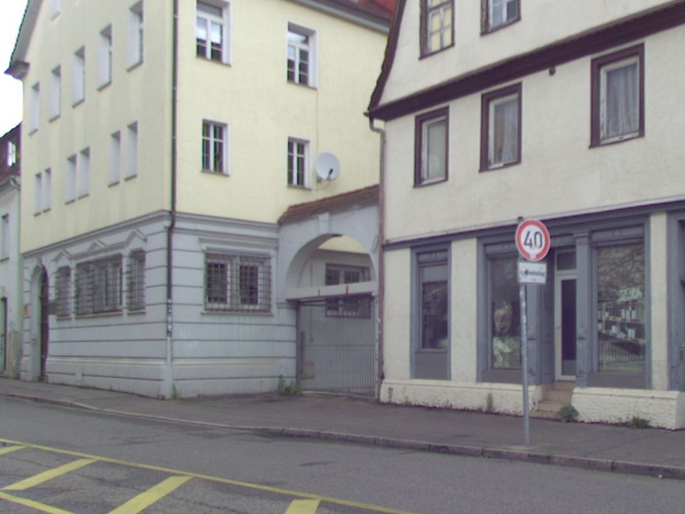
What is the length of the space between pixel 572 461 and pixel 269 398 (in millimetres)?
11390

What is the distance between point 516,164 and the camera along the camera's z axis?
48.4 ft

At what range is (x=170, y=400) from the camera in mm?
19198

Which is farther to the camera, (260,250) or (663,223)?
(260,250)

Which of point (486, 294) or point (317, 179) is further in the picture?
point (317, 179)

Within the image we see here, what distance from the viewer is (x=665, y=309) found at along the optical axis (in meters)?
12.1

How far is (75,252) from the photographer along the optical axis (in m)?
24.5

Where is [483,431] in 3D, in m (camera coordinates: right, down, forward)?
(2.33, 2.79, 12.36)

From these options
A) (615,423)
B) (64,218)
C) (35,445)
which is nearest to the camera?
(35,445)

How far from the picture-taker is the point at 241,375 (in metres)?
20.4

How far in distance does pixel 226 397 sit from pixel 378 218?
20.1 ft

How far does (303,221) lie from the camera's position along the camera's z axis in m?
20.6

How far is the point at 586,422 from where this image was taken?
12776 mm

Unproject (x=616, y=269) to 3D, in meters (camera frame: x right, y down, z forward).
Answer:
(4.81, 0.19, 13.13)

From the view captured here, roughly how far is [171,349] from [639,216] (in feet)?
38.8

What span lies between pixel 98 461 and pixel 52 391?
14.4m

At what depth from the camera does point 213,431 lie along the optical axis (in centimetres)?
1409

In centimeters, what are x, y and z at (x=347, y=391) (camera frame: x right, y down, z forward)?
(16, 379, 2202)

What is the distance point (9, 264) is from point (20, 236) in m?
2.04

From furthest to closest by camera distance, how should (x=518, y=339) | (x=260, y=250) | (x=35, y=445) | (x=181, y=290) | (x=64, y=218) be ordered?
(x=64, y=218) → (x=260, y=250) → (x=181, y=290) → (x=518, y=339) → (x=35, y=445)

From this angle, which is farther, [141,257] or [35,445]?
[141,257]

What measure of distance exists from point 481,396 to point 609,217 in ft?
14.0

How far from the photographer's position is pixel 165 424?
1523 centimetres
